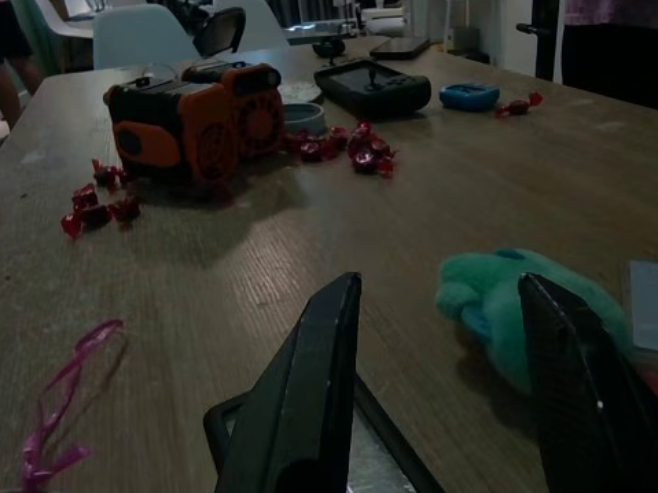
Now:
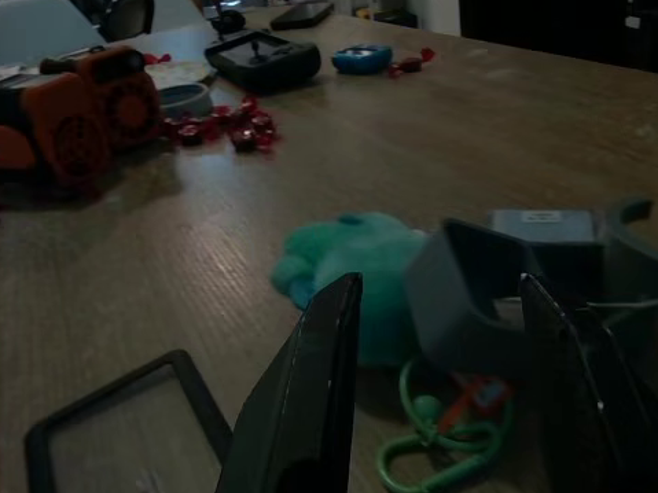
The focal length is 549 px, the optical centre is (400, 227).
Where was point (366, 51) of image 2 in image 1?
[474, 90]
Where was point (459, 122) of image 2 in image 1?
[577, 169]
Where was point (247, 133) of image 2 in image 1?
[368, 157]
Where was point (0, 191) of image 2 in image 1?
[135, 185]
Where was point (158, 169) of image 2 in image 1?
[283, 181]
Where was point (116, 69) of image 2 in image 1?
[254, 84]
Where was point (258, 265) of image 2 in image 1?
[400, 285]
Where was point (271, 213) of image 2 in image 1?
[403, 236]
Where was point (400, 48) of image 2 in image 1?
[506, 90]
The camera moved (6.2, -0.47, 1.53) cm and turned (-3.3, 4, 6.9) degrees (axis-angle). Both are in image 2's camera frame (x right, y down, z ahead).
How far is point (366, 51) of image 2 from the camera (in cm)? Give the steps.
In image 1: (474, 90)
Lens distortion: small
Without the rotation = (474, 90) rotated by (3.3, -4, -6.9) degrees = (417, 51)
Parallax in x = 417 - 366 = 51 px
Pixels from centre = 417 - 400 = 17 px
Depth = (focal length × move right - pixels from centre × move ahead) / parallax = (549 × 6.2 - 17 × 1.53) / 51 = (3403.8 - 26.01) / 51 = 3377.79 / 51 = 66.2 cm
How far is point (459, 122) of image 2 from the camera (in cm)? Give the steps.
In image 1: (577, 169)
Lens distortion: small
Without the rotation = (577, 169) rotated by (3.3, -4, -6.9) degrees = (527, 120)
Parallax in x = 527 - 459 = 68 px
Pixels from centre = 527 - 400 = 127 px
Depth = (focal length × move right - pixels from centre × move ahead) / parallax = (549 × 6.2 - 127 × 1.53) / 68 = (3403.8 - 194.31) / 68 = 3209.49 / 68 = 47.2 cm
